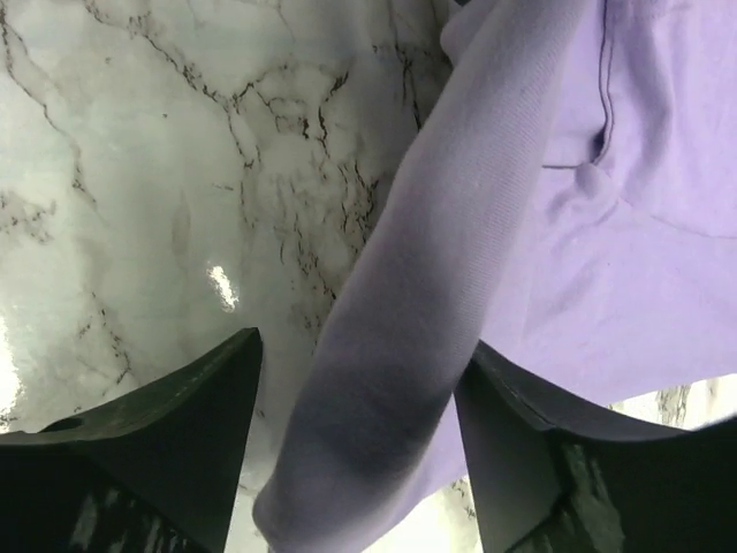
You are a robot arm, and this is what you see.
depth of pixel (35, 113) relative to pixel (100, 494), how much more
2.4 inches
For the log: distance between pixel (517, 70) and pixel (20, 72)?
5.0 inches
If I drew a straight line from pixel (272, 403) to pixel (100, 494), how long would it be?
4.1 inches
